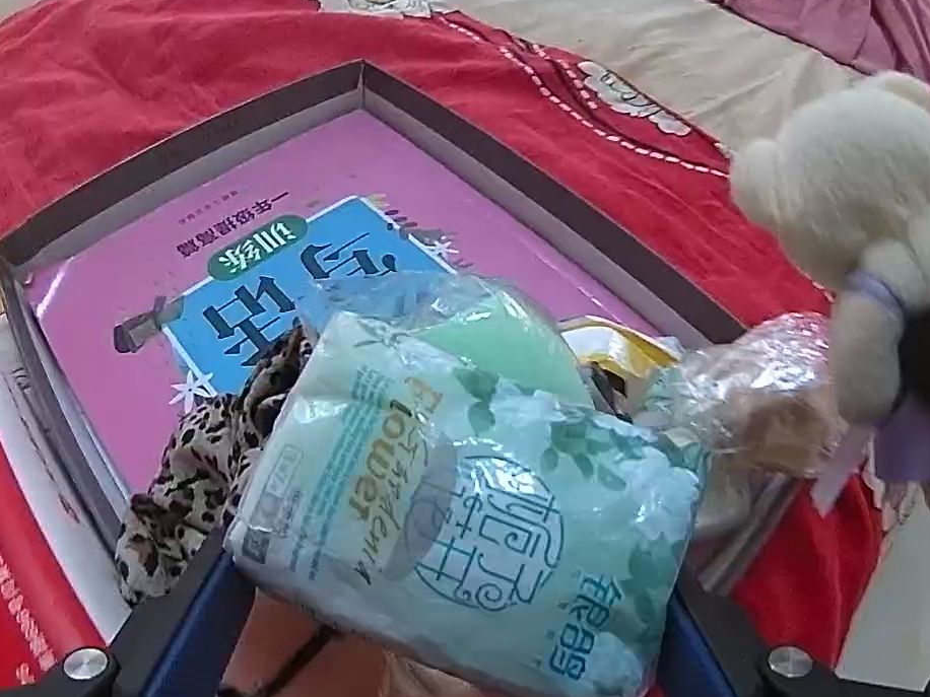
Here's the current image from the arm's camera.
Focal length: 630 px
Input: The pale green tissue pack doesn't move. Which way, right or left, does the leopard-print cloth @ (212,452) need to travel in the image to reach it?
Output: right
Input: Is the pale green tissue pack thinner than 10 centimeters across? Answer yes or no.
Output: yes
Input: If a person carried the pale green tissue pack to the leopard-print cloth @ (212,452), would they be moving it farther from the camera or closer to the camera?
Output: farther
